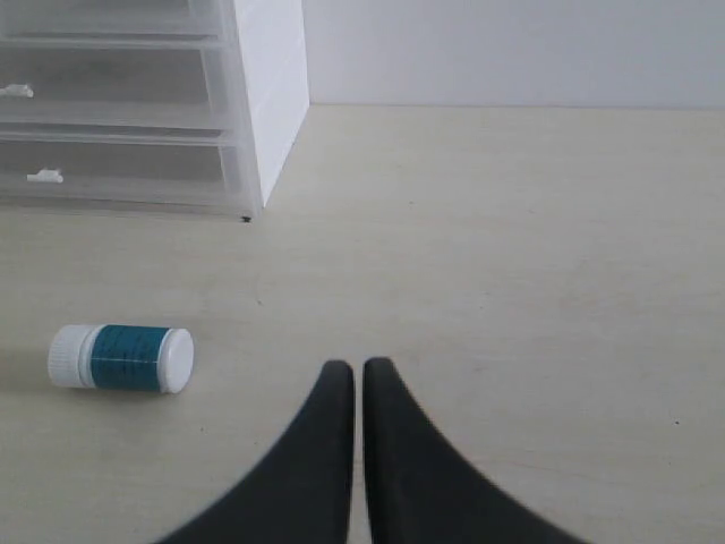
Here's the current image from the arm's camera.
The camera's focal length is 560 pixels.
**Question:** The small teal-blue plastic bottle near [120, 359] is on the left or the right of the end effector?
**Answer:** Left for the small teal-blue plastic bottle near [120, 359].

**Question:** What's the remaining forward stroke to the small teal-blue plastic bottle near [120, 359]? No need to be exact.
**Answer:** 0.17 metres from the fingertips.

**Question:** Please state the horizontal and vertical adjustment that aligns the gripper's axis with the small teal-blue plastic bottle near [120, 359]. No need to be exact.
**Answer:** Shift 0.13 metres to the left and 0.09 metres down.

